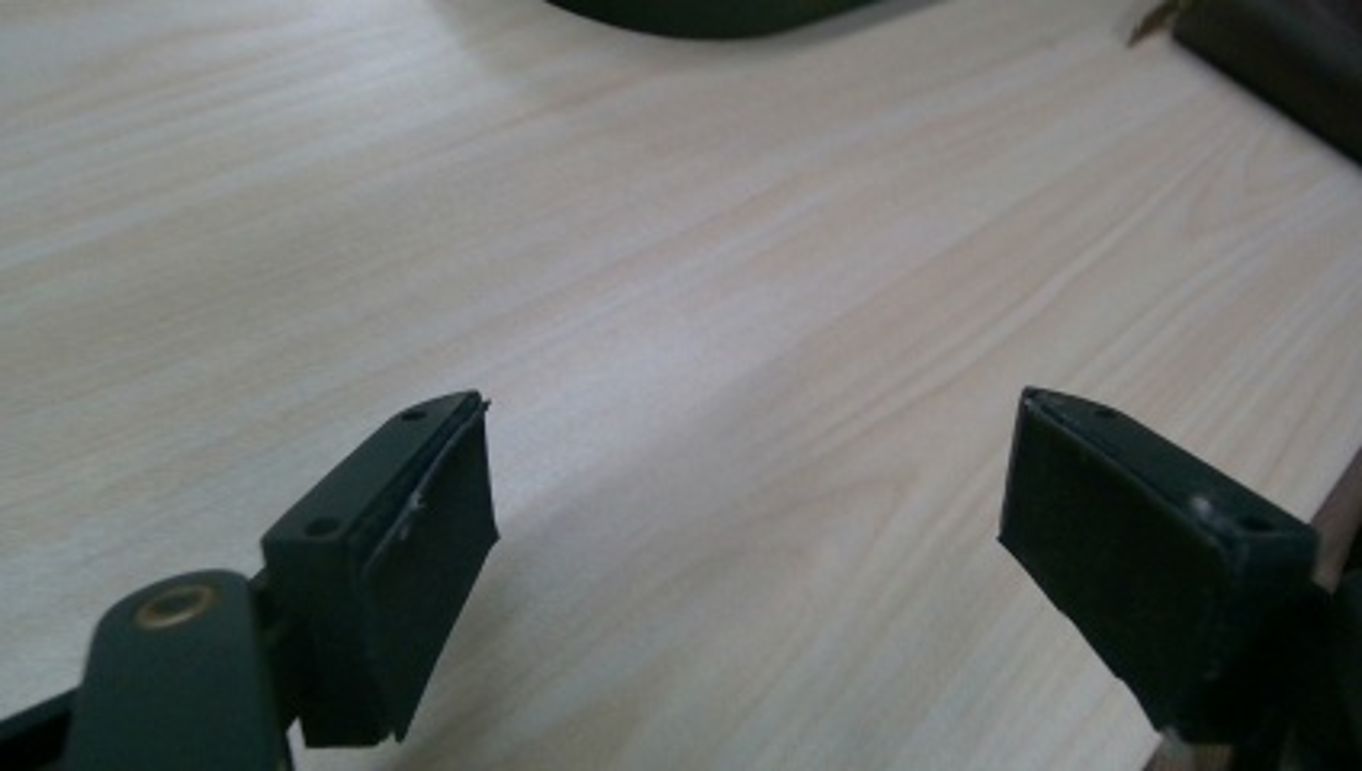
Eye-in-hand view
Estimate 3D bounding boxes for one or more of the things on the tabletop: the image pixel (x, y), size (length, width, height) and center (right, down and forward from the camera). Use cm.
1. dark green object: [1180, 576]; [4.7, 1.0, 7.2]; [5.6, 2.8, 10.7] cm

